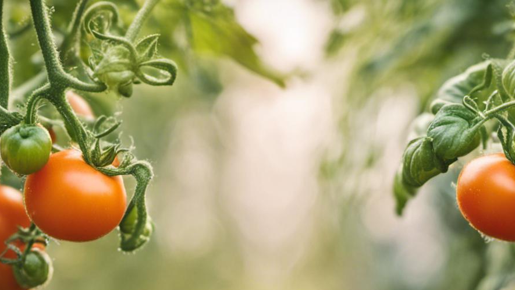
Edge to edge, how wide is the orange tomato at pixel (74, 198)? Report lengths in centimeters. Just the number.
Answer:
5.5
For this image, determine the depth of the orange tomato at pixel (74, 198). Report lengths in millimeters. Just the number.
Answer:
589
